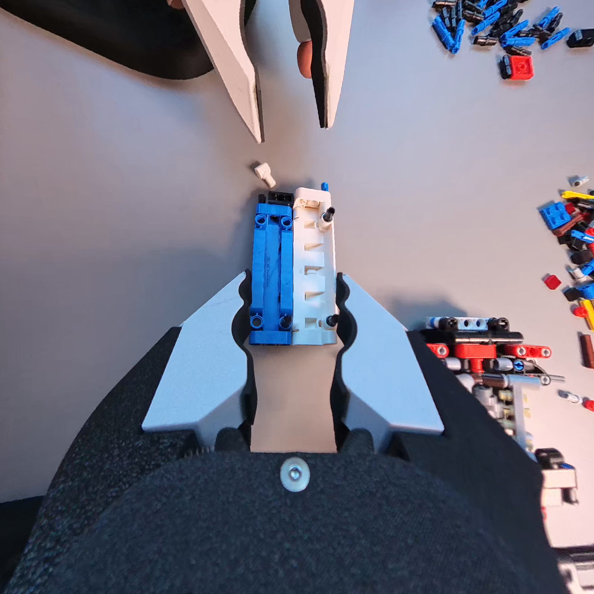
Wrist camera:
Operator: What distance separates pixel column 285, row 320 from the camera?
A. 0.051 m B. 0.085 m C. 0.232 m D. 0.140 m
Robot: D
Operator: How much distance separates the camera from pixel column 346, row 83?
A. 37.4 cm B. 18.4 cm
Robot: B
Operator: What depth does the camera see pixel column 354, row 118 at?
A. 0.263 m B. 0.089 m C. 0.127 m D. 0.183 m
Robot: D
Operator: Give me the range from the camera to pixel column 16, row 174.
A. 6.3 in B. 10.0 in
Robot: A
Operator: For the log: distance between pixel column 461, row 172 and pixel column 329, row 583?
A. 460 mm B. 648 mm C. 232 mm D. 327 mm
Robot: C
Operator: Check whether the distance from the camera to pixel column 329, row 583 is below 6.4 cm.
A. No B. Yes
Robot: B
